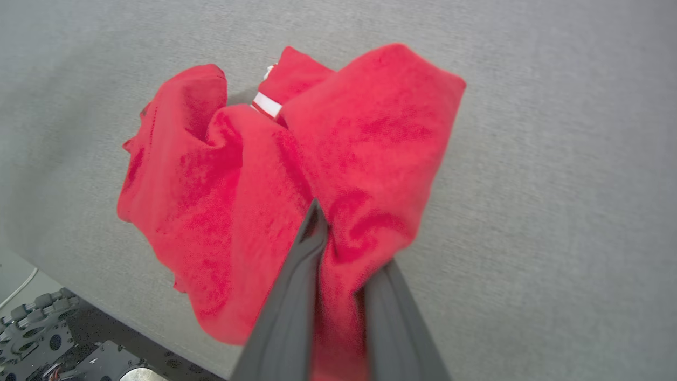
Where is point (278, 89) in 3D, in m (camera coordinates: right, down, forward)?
(-0.045, -0.076, 0.196)

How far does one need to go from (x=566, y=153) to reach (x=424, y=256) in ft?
0.433

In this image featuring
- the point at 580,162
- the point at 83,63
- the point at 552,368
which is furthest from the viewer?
the point at 83,63

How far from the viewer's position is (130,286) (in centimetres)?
20.9

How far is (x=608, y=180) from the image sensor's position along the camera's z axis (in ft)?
0.602

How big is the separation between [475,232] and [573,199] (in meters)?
0.075

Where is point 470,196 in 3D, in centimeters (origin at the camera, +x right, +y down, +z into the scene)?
(9.4, 0.5, 18.8)

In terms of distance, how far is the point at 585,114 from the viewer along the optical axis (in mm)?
198

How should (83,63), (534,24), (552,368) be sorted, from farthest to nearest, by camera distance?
1. (83,63)
2. (534,24)
3. (552,368)

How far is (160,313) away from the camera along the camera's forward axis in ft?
0.663

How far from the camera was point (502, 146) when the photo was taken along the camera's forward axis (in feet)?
0.640

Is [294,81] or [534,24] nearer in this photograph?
[294,81]

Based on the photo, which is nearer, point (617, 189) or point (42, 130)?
point (617, 189)

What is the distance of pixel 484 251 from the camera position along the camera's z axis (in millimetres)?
180

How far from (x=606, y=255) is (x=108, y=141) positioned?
0.411m

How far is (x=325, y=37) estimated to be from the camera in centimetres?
23.8

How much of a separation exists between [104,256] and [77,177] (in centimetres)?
8.3

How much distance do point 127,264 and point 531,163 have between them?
327 millimetres

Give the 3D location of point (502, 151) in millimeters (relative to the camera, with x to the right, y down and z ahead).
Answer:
(121, -29, 194)

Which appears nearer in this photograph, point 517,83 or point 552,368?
point 552,368

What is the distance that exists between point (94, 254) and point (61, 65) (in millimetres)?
219

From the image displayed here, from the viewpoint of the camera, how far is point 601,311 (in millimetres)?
165

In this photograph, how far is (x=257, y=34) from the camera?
0.247 m
